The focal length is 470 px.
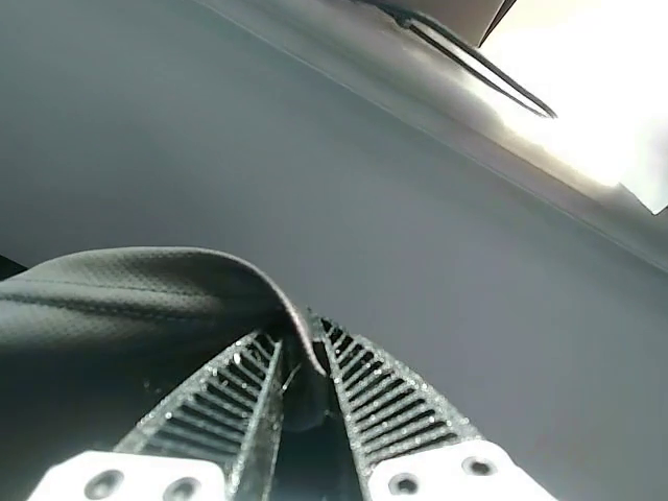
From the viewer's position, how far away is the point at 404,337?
0.365m

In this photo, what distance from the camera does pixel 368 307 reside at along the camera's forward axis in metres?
0.357

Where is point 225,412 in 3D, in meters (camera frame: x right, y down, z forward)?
(-0.021, 0.033, 0.094)

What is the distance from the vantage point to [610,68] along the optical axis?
30.1cm

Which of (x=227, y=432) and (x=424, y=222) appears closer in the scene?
(x=227, y=432)

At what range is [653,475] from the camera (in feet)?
1.293

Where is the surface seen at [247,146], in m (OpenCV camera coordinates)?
(-0.055, -0.066, 0.319)

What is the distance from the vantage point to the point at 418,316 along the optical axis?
0.354m

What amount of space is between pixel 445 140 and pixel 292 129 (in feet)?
0.318

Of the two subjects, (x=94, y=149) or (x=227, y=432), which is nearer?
(x=227, y=432)

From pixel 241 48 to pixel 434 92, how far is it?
0.119m

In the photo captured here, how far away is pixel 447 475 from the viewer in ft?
0.245

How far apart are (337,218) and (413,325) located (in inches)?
4.03

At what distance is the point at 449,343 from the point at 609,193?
15.1cm

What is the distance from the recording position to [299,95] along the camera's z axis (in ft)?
0.970

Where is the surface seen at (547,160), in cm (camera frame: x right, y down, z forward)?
(13.0, -5.1, 28.5)

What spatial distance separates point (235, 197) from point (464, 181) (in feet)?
0.516

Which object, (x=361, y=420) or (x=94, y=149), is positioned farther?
(x=94, y=149)

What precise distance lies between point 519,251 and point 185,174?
0.236 meters

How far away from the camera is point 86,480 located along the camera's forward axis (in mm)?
71

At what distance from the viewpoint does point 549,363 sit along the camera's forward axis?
0.356 m
